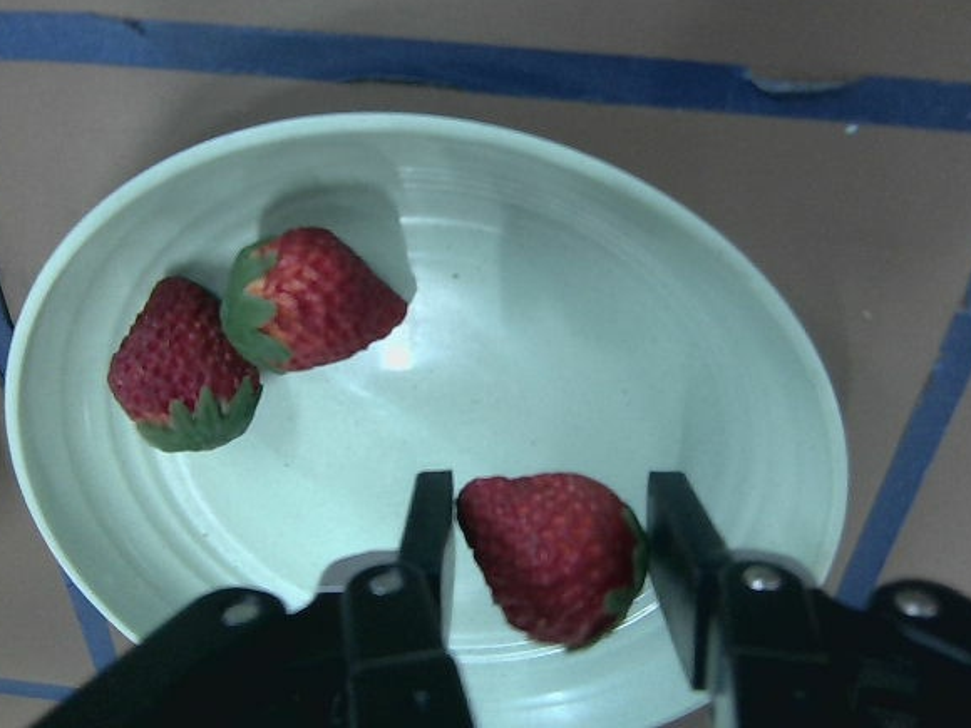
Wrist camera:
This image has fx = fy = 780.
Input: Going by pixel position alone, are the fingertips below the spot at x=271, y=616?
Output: No.
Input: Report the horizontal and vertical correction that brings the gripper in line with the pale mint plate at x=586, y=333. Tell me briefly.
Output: Go 1 cm right and 3 cm up.
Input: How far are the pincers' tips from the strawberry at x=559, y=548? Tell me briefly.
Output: Something like 3 cm.
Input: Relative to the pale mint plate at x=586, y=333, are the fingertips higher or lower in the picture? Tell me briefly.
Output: The fingertips are lower in the picture.
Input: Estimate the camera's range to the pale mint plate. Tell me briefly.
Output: The pale mint plate sits about 18 cm away.
